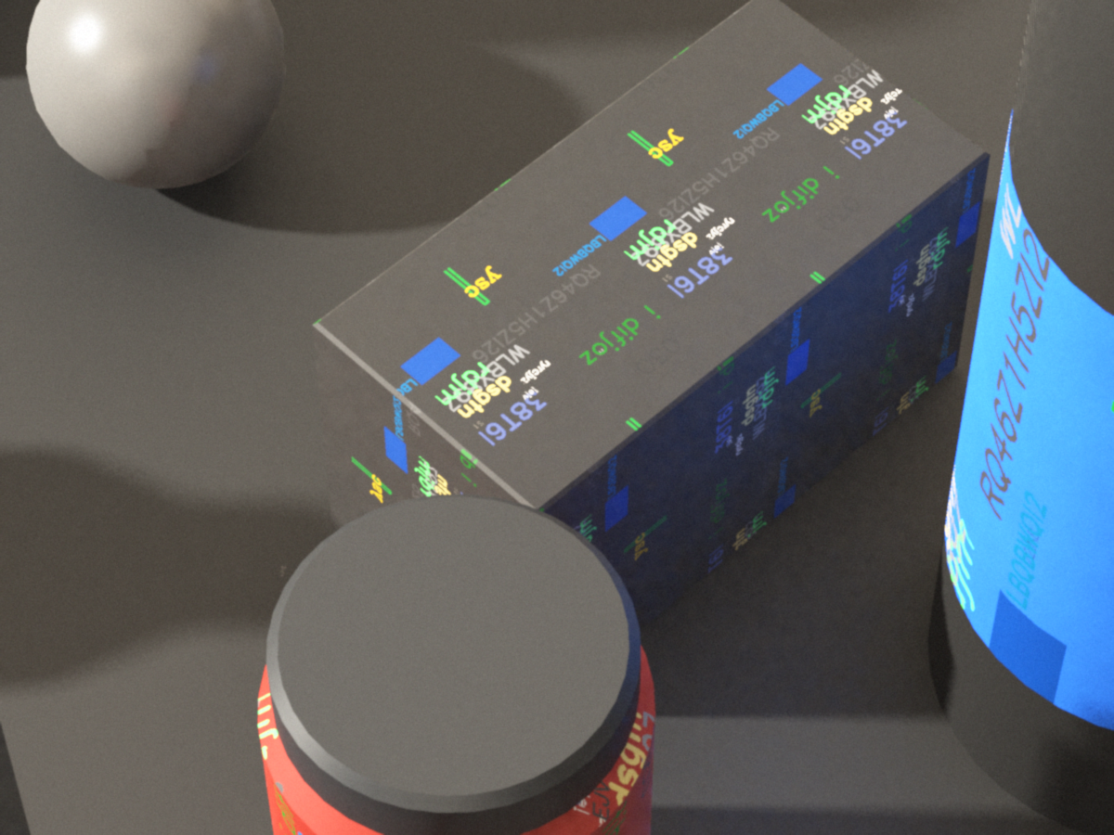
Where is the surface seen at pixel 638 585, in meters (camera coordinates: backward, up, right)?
(-0.671, -0.034, 0.016)

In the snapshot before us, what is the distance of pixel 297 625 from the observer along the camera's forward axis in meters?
0.553

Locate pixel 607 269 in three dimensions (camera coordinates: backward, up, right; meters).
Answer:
(-0.650, 0.029, 0.010)

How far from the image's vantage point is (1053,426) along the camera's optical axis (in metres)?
0.571

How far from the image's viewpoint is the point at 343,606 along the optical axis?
55.5 centimetres

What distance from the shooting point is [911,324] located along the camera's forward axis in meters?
0.691

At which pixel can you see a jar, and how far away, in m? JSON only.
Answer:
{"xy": [457, 680], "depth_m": 0.547}

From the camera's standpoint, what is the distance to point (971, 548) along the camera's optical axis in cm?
62.7

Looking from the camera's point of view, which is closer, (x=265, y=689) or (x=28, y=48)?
(x=265, y=689)

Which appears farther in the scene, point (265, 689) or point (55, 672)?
point (55, 672)

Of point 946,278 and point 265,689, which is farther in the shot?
point 946,278

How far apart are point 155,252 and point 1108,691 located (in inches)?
9.66

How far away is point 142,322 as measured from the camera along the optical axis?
2.406ft

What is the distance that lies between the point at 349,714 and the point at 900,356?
0.196 metres

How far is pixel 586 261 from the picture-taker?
2.136ft

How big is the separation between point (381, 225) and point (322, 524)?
0.081 meters

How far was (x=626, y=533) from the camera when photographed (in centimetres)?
65.1

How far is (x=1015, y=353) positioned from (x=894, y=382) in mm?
131
